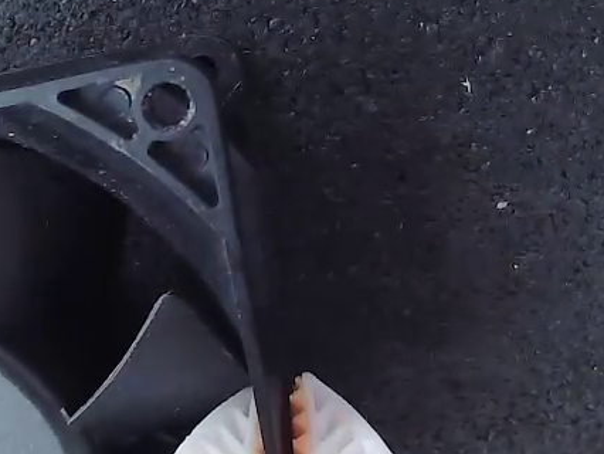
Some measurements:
- Determine the distance from the dark tabletop at pixel <519, 196> to the surface at <348, 243>.
- 2.6 cm
- If you stretched a string from the surface at <594, 407> straight to the surface at <306, 87>, how long would it be?
(A) 7.1 cm
(B) 10.2 cm
(C) 5.0 cm
- (A) 7.1 cm
- What's the z-distance of the dark tabletop at pixel <519, 196> from the camera?
(A) 22.0 cm
(B) 10.9 cm
(C) 44.3 cm
- (B) 10.9 cm
